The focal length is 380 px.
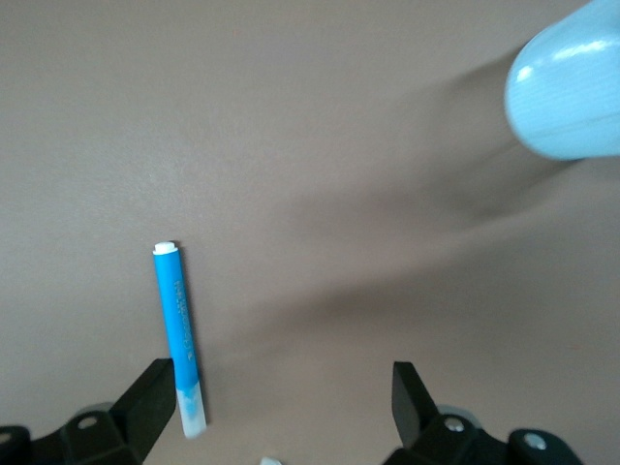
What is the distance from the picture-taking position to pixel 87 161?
0.240 metres

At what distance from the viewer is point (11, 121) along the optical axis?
23.8 centimetres

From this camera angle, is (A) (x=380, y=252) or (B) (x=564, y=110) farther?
(A) (x=380, y=252)

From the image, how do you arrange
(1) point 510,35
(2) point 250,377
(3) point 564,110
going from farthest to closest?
1. (2) point 250,377
2. (1) point 510,35
3. (3) point 564,110

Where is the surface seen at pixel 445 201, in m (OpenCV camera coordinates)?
(0.084, -0.021, 0.237)

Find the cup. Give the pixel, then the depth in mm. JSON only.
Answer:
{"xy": [568, 92], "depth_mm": 172}

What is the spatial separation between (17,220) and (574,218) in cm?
36.3

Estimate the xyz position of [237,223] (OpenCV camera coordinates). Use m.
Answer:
(-0.048, -0.007, 0.243)

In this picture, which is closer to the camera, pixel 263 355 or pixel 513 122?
pixel 513 122

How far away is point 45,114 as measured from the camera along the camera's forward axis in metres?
0.236

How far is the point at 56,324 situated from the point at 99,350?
34 mm

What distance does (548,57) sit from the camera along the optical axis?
0.605 ft

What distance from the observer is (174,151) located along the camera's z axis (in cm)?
23.8

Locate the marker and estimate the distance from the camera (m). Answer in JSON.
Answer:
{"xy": [180, 339], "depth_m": 0.246}

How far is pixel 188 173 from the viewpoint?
0.240 m

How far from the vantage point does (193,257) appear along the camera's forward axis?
9.72 inches

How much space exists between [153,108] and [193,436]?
224mm

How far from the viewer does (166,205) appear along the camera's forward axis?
0.243 m

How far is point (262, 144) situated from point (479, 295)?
0.171m
